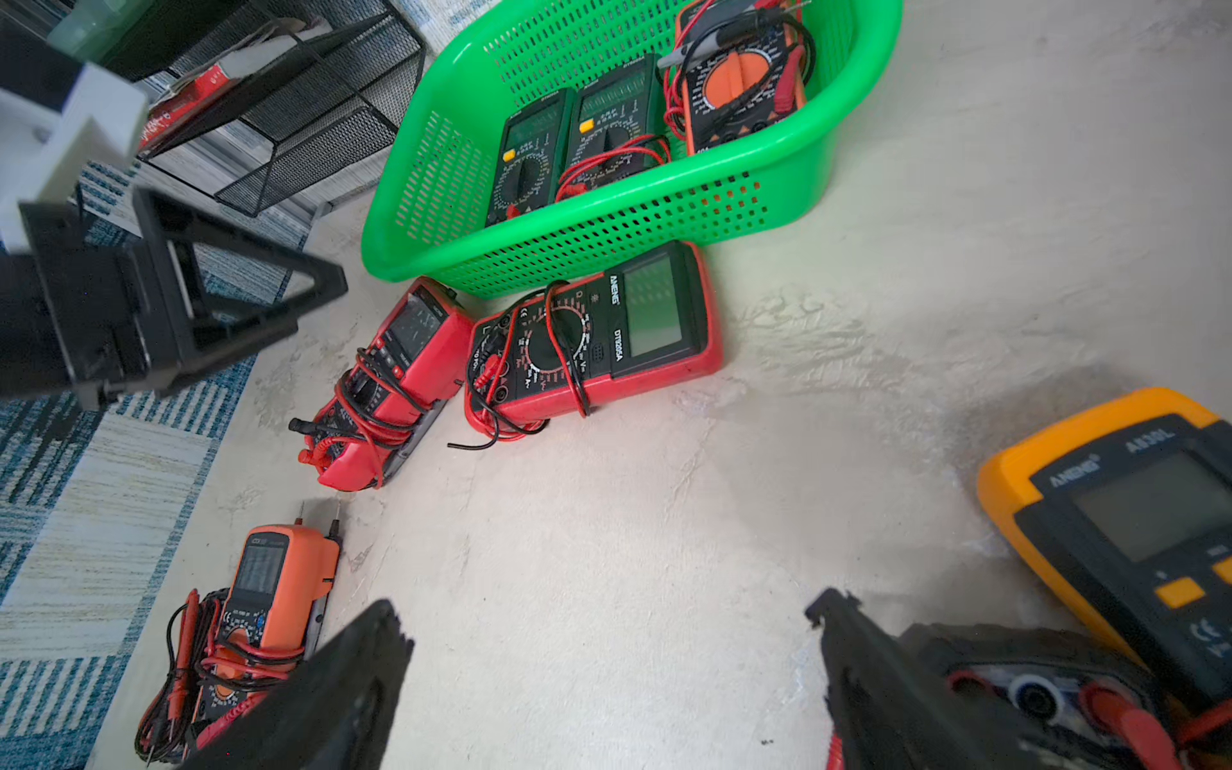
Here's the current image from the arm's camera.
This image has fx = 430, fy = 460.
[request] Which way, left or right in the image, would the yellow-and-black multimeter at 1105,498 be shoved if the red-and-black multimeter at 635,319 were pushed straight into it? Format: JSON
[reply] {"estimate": "right"}
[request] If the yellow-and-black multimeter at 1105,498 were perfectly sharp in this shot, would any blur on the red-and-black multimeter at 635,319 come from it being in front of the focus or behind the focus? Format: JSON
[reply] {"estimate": "behind the focus"}
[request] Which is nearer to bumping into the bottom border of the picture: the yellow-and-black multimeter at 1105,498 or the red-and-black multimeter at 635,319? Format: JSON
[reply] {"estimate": "the yellow-and-black multimeter"}
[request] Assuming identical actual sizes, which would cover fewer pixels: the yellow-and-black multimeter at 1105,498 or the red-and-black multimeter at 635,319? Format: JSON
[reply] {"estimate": "the red-and-black multimeter"}
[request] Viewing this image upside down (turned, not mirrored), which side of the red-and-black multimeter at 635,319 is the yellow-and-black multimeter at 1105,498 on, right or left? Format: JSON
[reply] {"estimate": "left"}
